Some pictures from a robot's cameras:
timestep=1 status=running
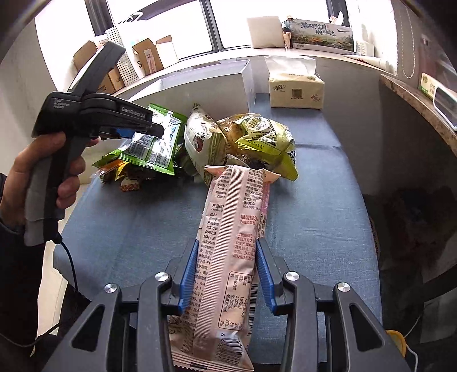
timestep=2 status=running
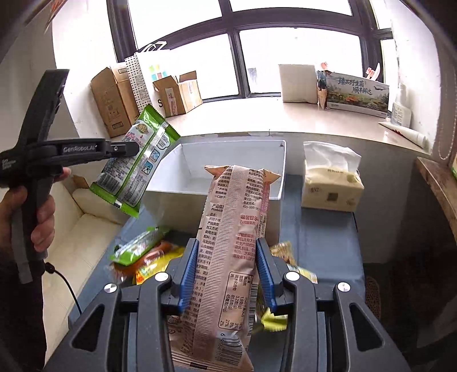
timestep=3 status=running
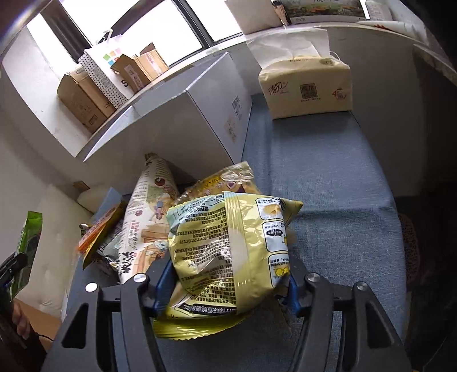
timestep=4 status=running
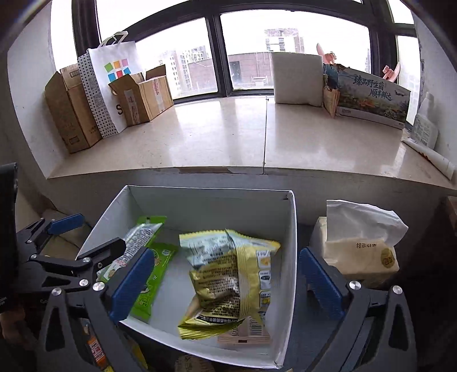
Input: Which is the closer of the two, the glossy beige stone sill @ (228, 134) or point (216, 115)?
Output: The glossy beige stone sill @ (228, 134) is closer to the camera.
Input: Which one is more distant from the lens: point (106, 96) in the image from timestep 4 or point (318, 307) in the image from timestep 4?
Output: Point (106, 96) in the image from timestep 4 is further away.
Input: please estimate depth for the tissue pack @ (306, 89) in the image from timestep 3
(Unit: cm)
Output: The camera is 18.9 cm from the tissue pack @ (306, 89) in the image from timestep 3.
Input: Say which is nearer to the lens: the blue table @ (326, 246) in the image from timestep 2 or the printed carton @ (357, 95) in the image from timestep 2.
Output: the blue table
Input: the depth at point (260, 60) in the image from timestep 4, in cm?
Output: Approximately 55.8 cm.
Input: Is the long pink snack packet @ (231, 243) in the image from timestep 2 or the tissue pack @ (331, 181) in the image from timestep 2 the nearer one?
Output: Closer: the long pink snack packet
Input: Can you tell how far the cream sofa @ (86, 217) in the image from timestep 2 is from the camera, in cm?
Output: 95.8 cm.
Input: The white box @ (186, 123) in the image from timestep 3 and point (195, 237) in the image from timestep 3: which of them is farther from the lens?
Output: The white box @ (186, 123) in the image from timestep 3 is the farther one.
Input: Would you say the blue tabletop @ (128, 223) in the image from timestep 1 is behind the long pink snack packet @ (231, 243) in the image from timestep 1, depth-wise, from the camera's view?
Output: yes
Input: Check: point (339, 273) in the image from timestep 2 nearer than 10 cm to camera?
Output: no
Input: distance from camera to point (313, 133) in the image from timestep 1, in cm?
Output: That's 29.2 cm.
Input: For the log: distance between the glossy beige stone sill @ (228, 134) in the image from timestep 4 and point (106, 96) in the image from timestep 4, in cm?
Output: 53.2 cm
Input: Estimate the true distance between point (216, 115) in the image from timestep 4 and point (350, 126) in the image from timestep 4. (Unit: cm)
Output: approx 37.7 cm
